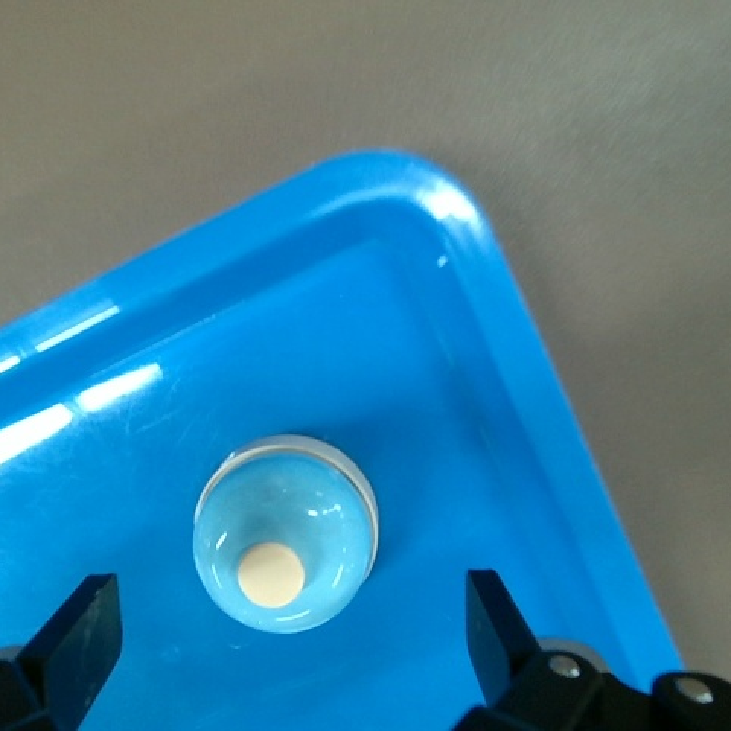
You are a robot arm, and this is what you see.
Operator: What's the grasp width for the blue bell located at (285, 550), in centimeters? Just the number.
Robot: 5.9
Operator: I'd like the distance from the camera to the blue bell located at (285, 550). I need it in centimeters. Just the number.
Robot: 17.4
